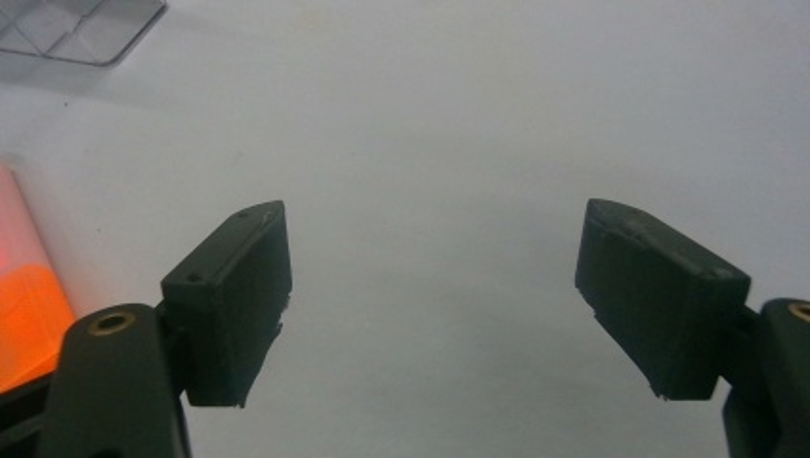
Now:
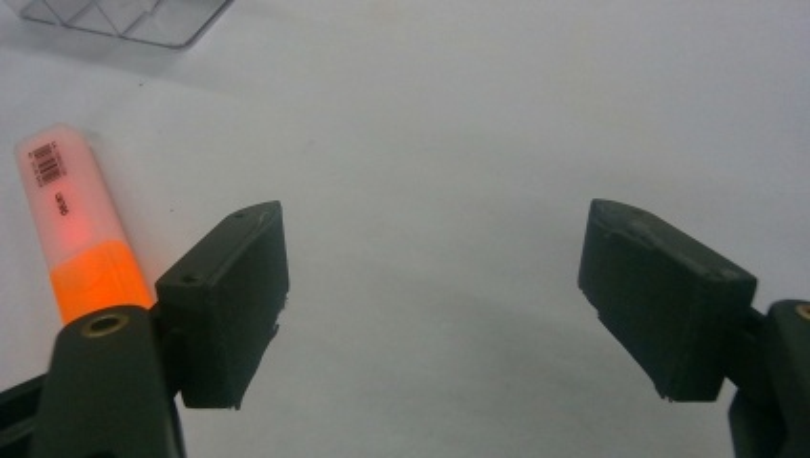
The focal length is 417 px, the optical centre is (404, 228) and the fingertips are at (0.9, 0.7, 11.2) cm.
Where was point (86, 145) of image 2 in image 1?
[8, 169]
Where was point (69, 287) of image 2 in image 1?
out of view
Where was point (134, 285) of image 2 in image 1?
[56, 308]
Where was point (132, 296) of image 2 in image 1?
[52, 319]
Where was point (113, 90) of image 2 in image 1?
[37, 111]
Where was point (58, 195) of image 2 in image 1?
out of view
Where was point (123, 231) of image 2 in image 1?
[46, 254]
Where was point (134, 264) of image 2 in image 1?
[58, 286]
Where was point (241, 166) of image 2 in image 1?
[173, 182]
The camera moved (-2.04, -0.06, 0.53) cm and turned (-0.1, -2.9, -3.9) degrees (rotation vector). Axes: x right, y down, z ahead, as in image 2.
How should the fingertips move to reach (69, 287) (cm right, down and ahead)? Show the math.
In image 1: out of view, so can't triangulate
Depth ≈ 13.5 cm
Right of the camera ≈ -11.0 cm
Down from the camera ≈ 1.9 cm
Offset = (right, down, depth) − fingertips = (-11.0, 1.9, 13.5) − (0.9, 0.7, 11.2) = (-11.9, 1.2, 2.3) cm
If I closed now, would that point be between the fingertips? no
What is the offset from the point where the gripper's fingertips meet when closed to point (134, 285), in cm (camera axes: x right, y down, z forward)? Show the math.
In image 1: (56, 308)
Lens distortion: small
Without the rotation = (56, 308) rotated by (0.1, 2.9, 3.9) degrees = (86, 282)
Parallax in x = 86 − 134 = -48 px
Pixels from centre = 86 − 404 = -318 px
Depth = (focal length × move right − pixels from centre × move ahead) / parallax = (417 × (-2.04) − (-318) × 0.53) / (-48) = (-850.68 − (-168.54)) / (-48) = -682.14 / (-48) = 14.2 cm
Right of the camera = (x − centre x) × depth / focal length = (134 − 404) × 14.2 / 417 = -9.2 cm
Down from the camera = (y − centre y) × depth / focal length = (285 − 228) × 14.2 / 417 = 1.9 cm
Offset = (right, down, depth) − fingertips = (-9.2, 1.9, 14.2) − (0.9, 0.7, 11.2) = (-10.1, 1.2, 3.0) cm
If I closed now, would that point be between the fingertips? no
